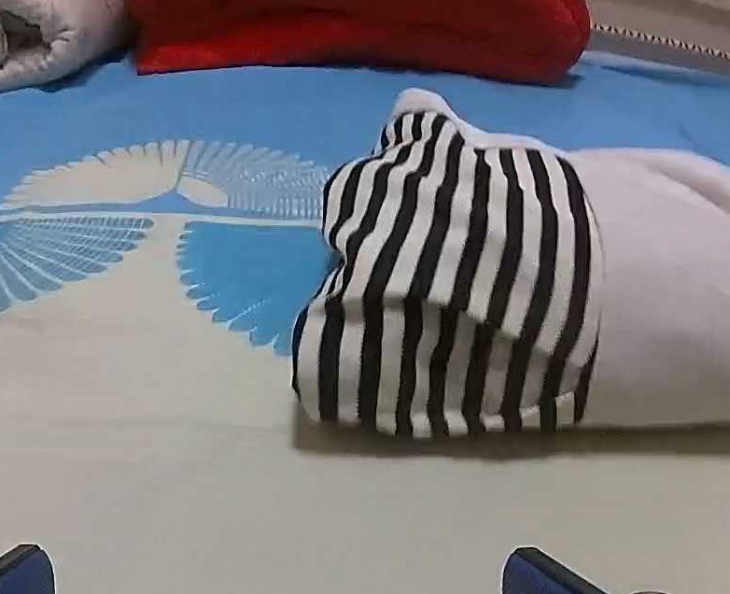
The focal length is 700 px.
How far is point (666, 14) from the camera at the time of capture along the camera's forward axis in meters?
1.28

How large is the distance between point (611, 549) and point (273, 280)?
0.25 m

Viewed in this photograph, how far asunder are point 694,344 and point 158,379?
25.4 centimetres

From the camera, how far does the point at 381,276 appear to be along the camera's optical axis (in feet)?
0.92

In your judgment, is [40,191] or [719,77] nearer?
[40,191]

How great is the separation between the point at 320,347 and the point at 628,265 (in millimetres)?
141

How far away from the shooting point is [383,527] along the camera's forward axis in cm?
26.3

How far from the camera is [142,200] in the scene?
1.624 ft

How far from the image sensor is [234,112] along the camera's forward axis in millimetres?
679

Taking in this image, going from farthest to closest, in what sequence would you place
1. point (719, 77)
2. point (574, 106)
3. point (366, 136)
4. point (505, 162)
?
point (719, 77) → point (574, 106) → point (366, 136) → point (505, 162)

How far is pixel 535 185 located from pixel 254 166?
0.29m

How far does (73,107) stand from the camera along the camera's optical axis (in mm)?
691

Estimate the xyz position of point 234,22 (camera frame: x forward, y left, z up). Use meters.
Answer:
(0.812, 0.153, 0.347)

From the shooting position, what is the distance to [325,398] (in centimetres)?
28.3

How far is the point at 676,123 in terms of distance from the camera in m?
0.81

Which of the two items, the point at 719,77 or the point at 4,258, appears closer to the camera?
the point at 4,258

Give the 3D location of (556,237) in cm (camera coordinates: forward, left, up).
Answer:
(30.2, -8.6, 2.8)

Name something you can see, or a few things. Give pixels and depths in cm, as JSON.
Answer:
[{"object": "blue-and-cream patterned bedspread", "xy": [22, 433], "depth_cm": 28.7}]
